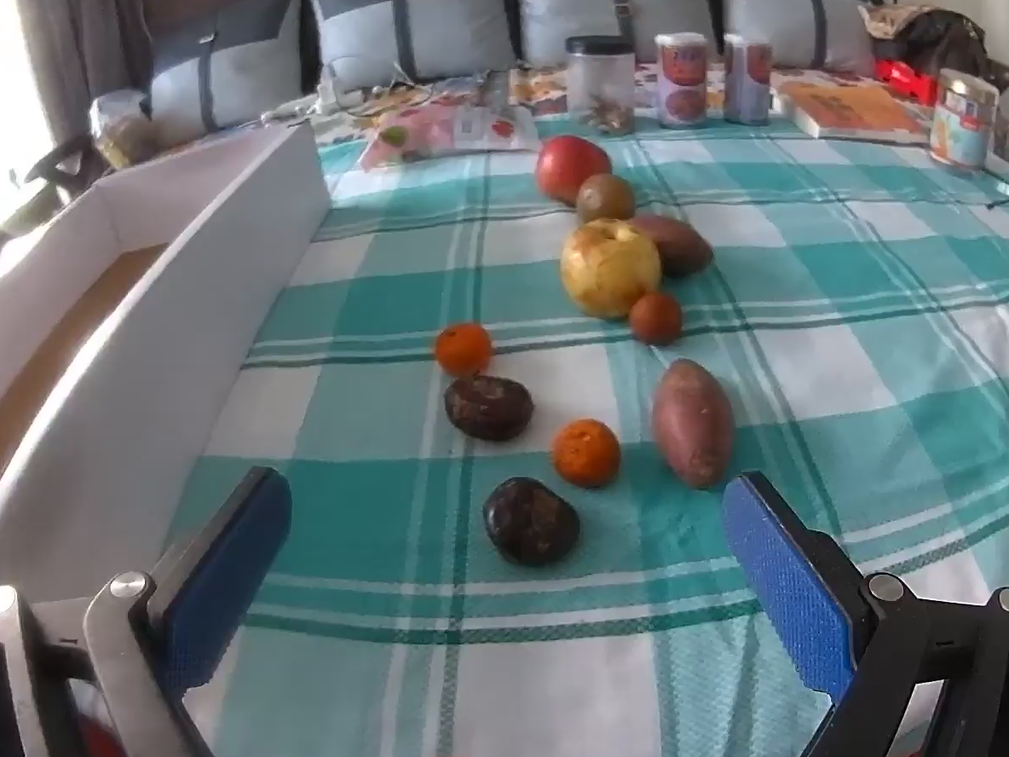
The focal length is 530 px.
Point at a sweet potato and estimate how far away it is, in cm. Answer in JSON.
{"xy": [691, 411], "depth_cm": 22.4}
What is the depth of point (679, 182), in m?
0.486
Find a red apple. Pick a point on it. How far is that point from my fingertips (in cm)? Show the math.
Where the fingertips would meet: at (502, 458), depth ≈ 13.1 cm
Red apple: at (568, 160), depth ≈ 42.8 cm
Forward = object depth - fingertip depth = 42.8 - 13.1 = 29.7 cm
Right of the fingertips ≈ 5.6 cm
Down from the fingertips ≈ -17.0 cm
Total distance = sqrt(forward^2 + right^2 + down^2) = sqrt(29.7^2 + 5.6^2 + (-17.0)^2) = 34.7 cm
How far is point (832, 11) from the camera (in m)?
1.135
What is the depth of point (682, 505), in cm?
22.0
